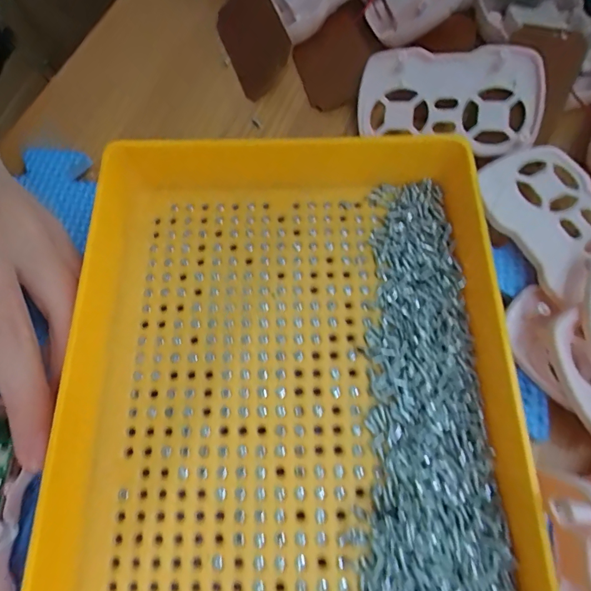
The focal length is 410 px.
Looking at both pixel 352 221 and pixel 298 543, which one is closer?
pixel 298 543

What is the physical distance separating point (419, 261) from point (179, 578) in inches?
5.69

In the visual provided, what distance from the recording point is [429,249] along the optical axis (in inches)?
6.69

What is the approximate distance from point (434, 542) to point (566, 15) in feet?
0.996

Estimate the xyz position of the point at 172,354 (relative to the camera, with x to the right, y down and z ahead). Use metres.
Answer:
(-0.049, 0.024, 0.163)

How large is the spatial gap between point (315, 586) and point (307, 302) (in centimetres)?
9.9

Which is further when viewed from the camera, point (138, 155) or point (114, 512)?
point (138, 155)

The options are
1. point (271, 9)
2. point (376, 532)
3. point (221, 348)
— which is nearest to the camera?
point (376, 532)

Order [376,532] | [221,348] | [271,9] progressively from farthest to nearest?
[271,9]
[221,348]
[376,532]

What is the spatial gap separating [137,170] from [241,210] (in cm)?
4.7

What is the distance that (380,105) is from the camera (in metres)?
0.220

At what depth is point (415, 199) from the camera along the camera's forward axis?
182mm

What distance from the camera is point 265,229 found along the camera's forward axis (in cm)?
18.3

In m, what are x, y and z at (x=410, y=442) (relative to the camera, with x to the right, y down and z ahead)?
(0.040, 0.052, 0.143)

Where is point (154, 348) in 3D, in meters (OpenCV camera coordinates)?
(-0.057, 0.021, 0.165)

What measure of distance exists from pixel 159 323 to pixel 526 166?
184 millimetres

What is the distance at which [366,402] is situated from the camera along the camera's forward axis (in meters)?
0.154

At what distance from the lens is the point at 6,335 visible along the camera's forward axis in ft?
0.461

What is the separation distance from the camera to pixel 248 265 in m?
0.177

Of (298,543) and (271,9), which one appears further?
(271,9)

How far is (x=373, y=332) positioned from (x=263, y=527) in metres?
0.081

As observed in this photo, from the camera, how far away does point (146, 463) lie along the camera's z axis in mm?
150

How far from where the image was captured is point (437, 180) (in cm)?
18.0
